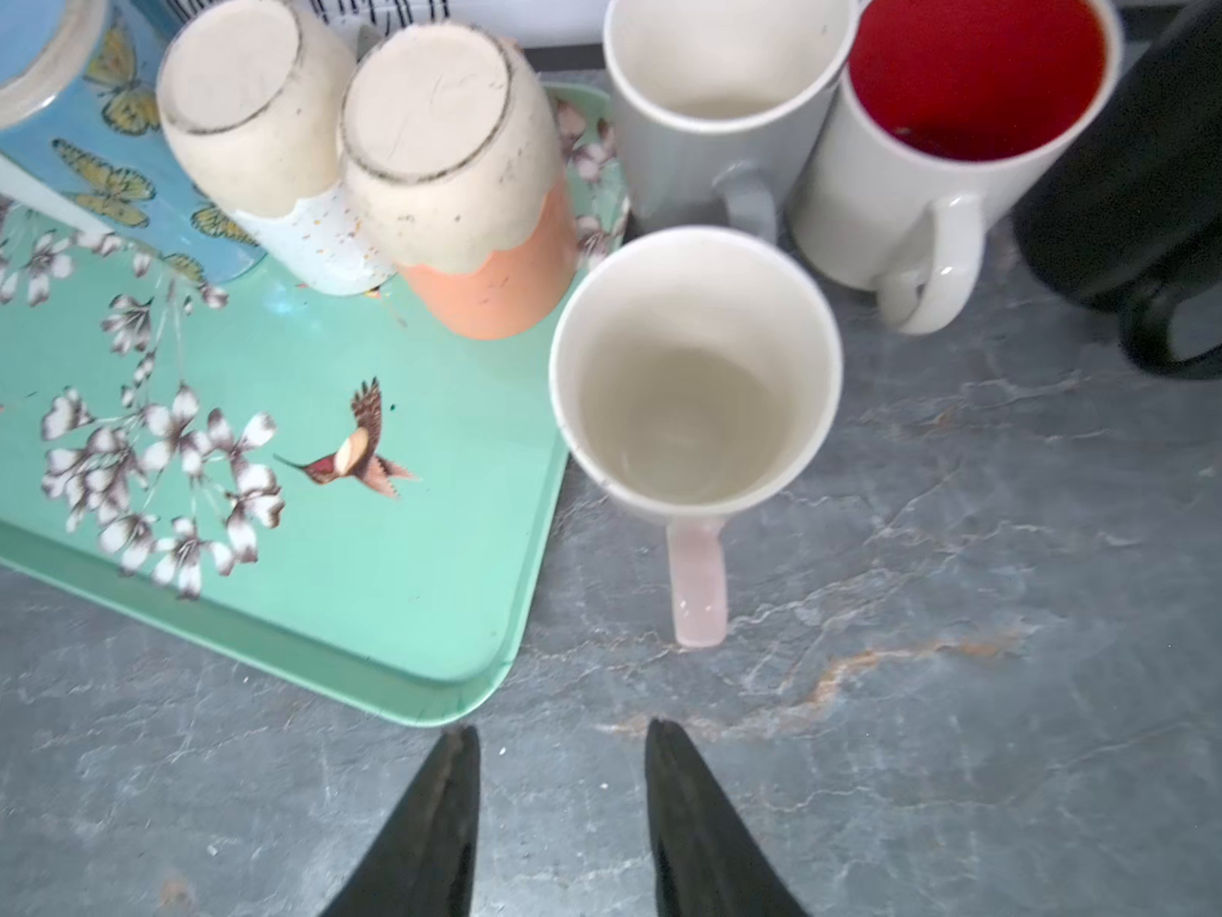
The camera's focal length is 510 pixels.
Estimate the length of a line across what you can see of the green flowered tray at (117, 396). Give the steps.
Actual size ≈ 18.7 cm
Edges: (160, 627), (249, 272)
Size in pixels = sqrt((249 - 160)^2 + (627 - 272)^2) = 366 px
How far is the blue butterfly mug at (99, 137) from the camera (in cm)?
21.6
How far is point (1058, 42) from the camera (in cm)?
17.8
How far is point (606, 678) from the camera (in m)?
0.229
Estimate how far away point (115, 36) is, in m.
0.209
